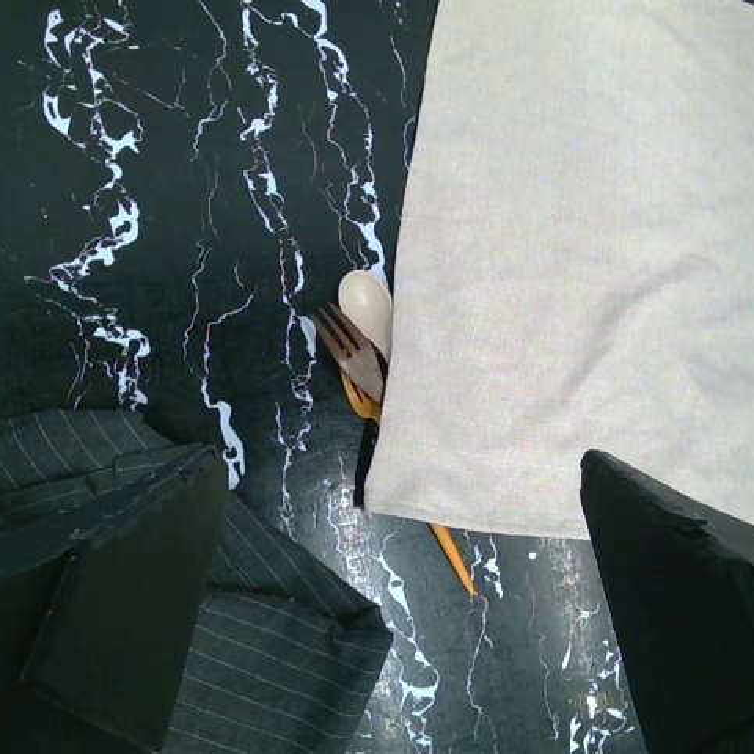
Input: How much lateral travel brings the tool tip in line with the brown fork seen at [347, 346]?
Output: 0.041 m to the left.
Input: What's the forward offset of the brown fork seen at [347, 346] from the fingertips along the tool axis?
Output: 0.181 m.
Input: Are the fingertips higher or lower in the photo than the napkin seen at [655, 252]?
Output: Lower.
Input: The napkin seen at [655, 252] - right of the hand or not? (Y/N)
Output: Y.
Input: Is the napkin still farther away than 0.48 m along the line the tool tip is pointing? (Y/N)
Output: N.
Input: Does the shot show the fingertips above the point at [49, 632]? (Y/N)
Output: Y.
